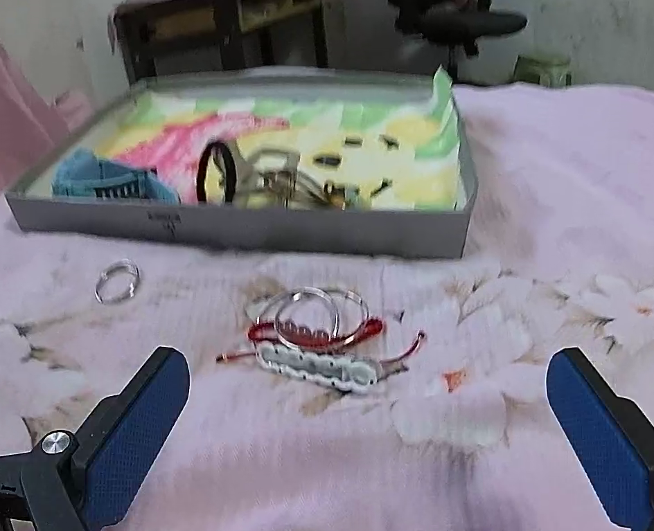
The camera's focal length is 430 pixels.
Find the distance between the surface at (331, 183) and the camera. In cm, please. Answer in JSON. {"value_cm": 30.5}
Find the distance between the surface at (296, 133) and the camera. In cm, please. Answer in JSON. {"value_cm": 37.3}
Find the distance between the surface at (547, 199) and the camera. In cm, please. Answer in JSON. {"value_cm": 26.9}
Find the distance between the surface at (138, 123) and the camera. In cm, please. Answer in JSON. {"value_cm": 41.7}
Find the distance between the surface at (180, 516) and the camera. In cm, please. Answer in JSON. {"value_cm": 11.6}
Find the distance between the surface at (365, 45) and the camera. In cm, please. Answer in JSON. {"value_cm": 197.3}
